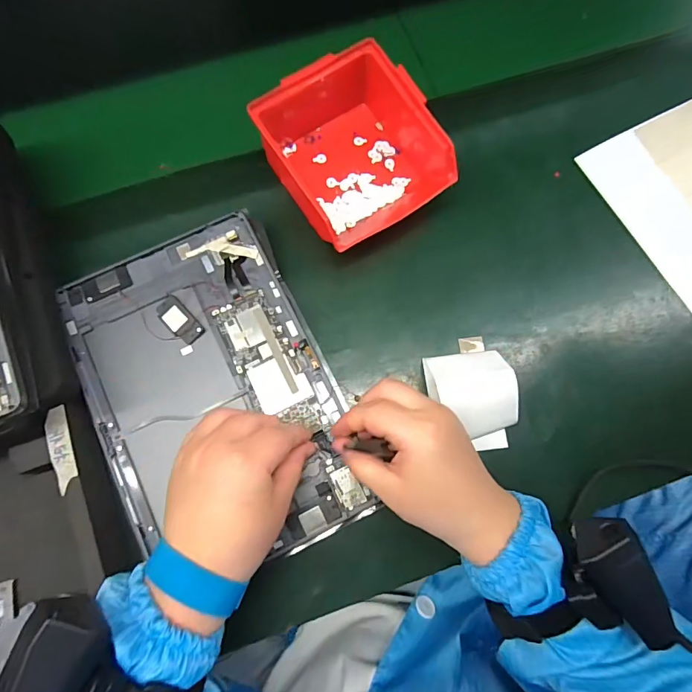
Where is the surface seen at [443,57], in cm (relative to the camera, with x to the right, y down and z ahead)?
(9.9, -29.4, 43.9)

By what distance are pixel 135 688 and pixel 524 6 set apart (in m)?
0.665

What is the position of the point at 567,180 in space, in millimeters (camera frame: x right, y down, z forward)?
(206, -154, 402)

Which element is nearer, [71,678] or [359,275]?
[71,678]

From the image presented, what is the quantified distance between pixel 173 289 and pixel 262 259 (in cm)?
7.5

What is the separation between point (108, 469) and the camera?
309 millimetres

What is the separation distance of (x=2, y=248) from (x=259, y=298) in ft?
0.564

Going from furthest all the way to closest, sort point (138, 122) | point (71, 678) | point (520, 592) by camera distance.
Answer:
point (138, 122)
point (520, 592)
point (71, 678)

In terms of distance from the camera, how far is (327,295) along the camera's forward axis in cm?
37.1

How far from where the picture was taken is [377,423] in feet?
0.875

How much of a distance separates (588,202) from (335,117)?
246mm

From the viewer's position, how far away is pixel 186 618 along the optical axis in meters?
0.224

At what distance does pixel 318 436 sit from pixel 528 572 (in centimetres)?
15.8

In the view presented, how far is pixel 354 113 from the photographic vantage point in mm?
399

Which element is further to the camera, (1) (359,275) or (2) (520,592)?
(1) (359,275)

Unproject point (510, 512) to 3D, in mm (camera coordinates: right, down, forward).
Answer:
(103, 105, 272)

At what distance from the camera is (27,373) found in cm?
27.0

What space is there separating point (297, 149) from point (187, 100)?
185 mm

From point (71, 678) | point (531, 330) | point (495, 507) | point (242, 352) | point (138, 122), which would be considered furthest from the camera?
point (138, 122)

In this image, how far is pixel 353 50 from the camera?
0.347 meters

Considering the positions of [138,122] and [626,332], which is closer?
[626,332]

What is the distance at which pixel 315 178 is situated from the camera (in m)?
0.388

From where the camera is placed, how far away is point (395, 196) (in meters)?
0.387
